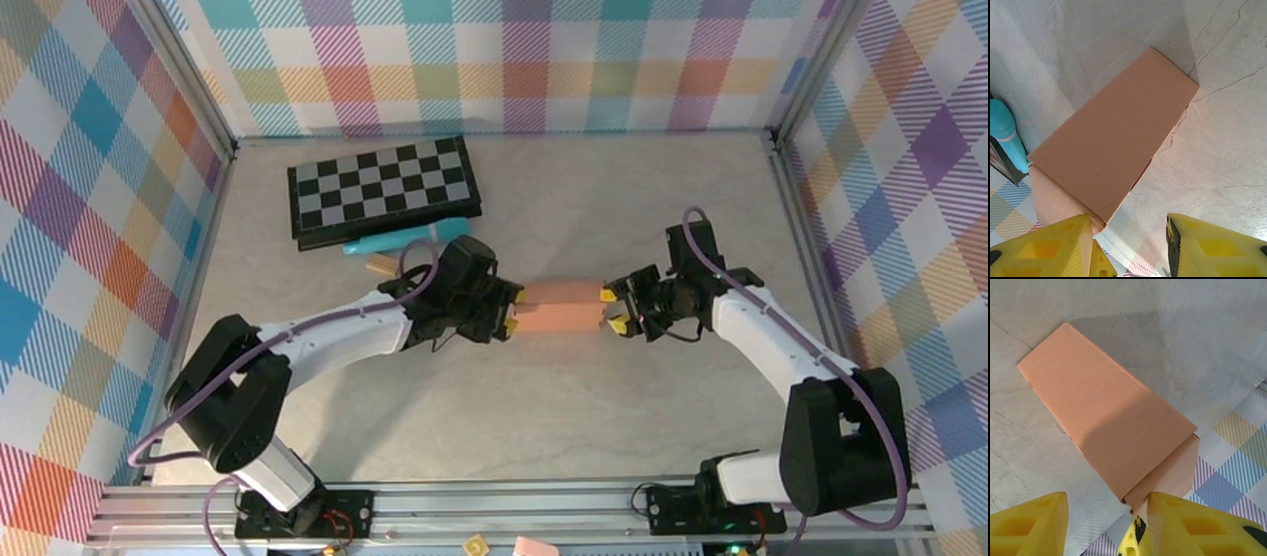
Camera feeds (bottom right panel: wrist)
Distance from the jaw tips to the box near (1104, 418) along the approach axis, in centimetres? 2.3
